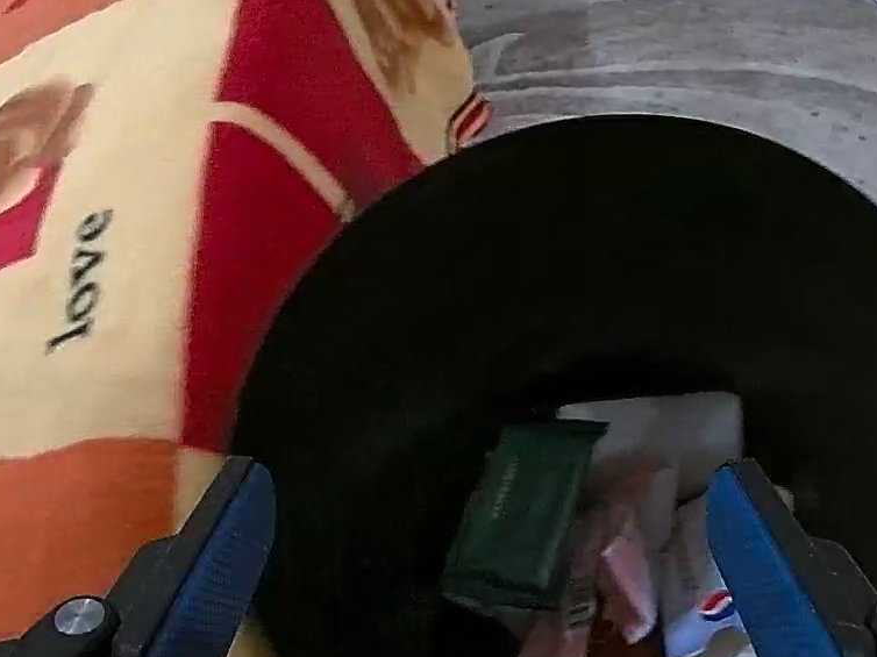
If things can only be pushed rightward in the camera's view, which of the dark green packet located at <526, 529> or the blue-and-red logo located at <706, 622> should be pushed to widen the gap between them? the blue-and-red logo
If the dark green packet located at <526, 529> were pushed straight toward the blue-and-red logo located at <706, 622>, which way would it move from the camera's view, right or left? right
